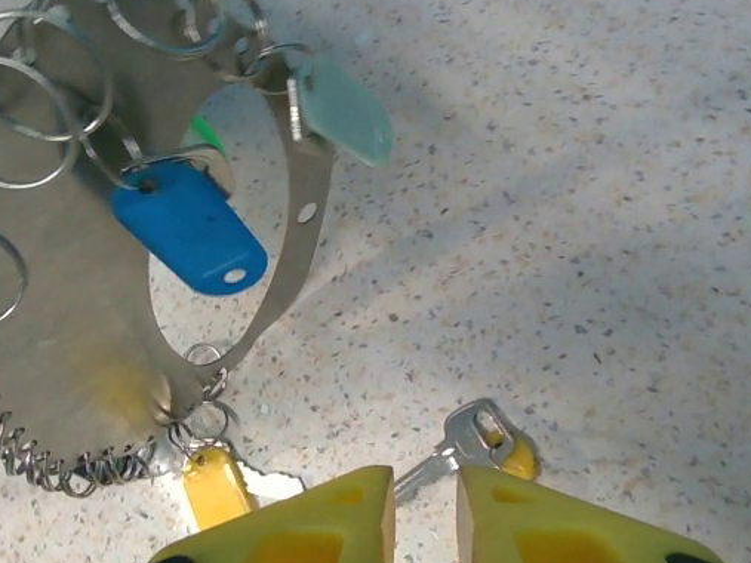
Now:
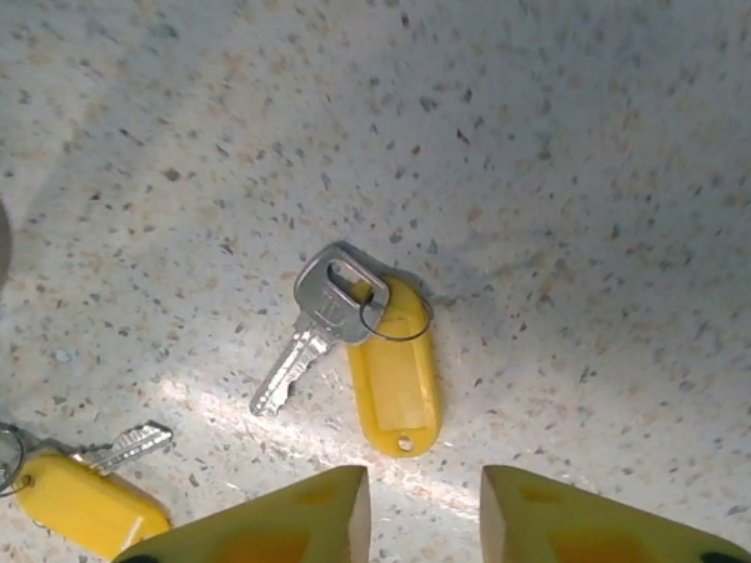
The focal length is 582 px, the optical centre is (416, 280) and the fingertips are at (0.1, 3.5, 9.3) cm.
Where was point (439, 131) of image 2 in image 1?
[582, 349]
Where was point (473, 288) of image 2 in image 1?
[574, 466]
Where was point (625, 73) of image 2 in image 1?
[724, 352]
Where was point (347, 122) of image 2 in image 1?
[522, 323]
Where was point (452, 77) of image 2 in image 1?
[601, 318]
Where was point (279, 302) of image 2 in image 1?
[430, 427]
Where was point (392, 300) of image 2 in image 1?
[514, 452]
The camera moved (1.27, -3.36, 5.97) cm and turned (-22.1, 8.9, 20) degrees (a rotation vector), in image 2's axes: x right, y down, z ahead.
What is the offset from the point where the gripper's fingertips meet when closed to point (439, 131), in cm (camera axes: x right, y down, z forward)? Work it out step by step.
In image 1: (582, 349)
Lens distortion: small
Without the rotation = (582, 349) rotated by (22.1, -8.9, -20) degrees = (468, 79)
Disparity in y = 79 − 131 = -52 px
Pixels from centre = 79 − 280 = -201 px
Depth = (focal length × move down − pixels from centre × move ahead) ÷ disparity = (582 × (-3.36) − (-201) × 5.97) ÷ (-52) = (-1955.52 − (-1199.97)) ÷ (-52) = -755.55 ÷ (-52) = 14.5 cm
Right of the camera = (x − centre x) × depth ÷ focal length = (439 − 416) × 14.5 ÷ 582 = 0.6 cm
Down from the camera = (y − centre y) × depth ÷ focal length = (131 − 280) × 14.5 ÷ 582 = -3.7 cm
Offset = (right, down, depth) − fingertips = (0.6, -3.7, 14.5) − (0.1, 3.5, 9.3) = (0.5, -7.2, 5.2) cm
Would closing now pinch that exact spot? no
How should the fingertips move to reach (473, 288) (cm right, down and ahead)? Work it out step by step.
In image 1: (574, 466)
Lens distortion: small
Without the rotation = (574, 466) rotated by (22.1, -8.9, -20) degrees = (490, 192)
Disparity in y = 192 − 288 = -96 px
Pixels from centre = 192 − 280 = -88 px
Depth = (focal length × move down − pixels from centre × move ahead) ÷ disparity = (582 × (-3.36) − (-88) × 5.97) ÷ (-96) = (-1955.52 − (-525.36)) ÷ (-96) = -1430.16 ÷ (-96) = 14.9 cm
Right of the camera = (x − centre x) × depth ÷ focal length = (473 − 416) × 14.9 ÷ 582 = 1.5 cm
Down from the camera = (y − centre y) × depth ÷ focal length = (288 − 280) × 14.9 ÷ 582 = 0.2 cm
Offset = (right, down, depth) − fingertips = (1.5, 0.2, 14.9) − (0.1, 3.5, 9.3) = (1.4, -3.3, 5.6) cm
Would closing now pinch that exact spot? no
